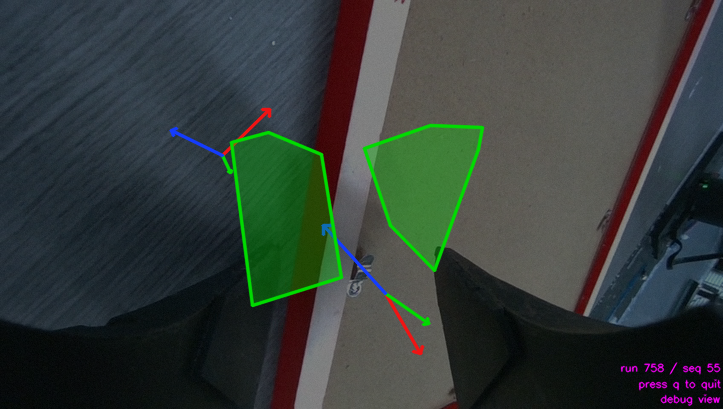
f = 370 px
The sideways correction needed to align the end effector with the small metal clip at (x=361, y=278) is 3 millimetres to the right.
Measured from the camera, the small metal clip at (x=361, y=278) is 167 millimetres away.
